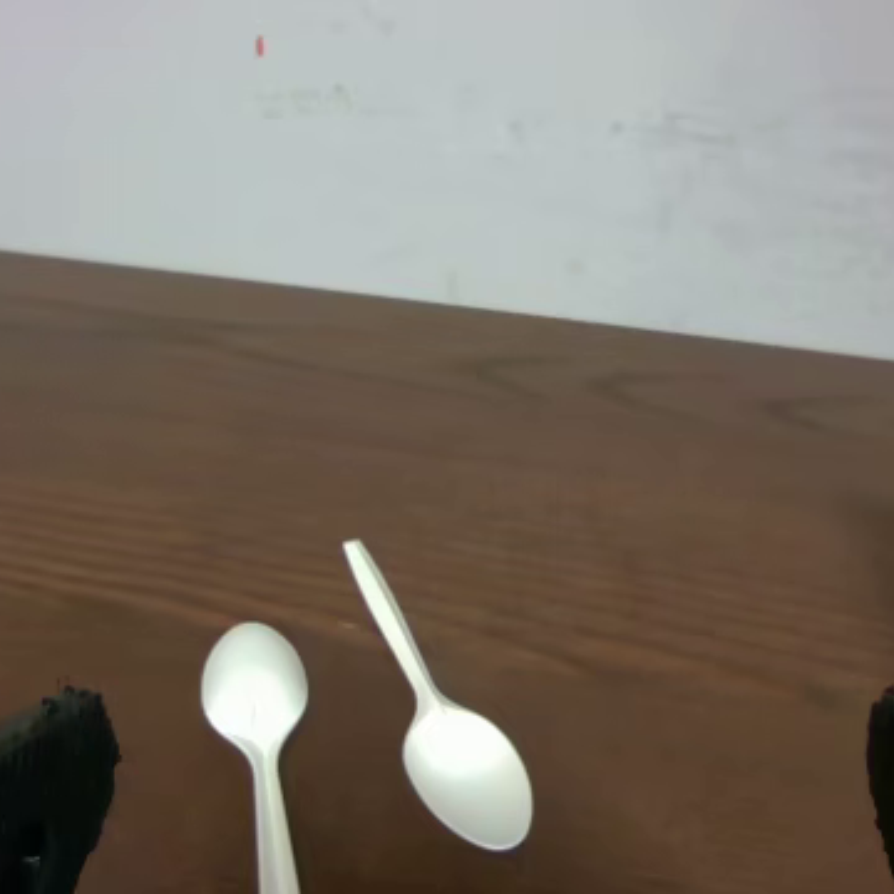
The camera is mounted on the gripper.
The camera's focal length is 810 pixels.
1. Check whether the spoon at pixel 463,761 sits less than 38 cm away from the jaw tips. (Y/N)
Y
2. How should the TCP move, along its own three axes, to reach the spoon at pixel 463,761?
left 0.6 cm, down 14.0 cm, forward 12.5 cm
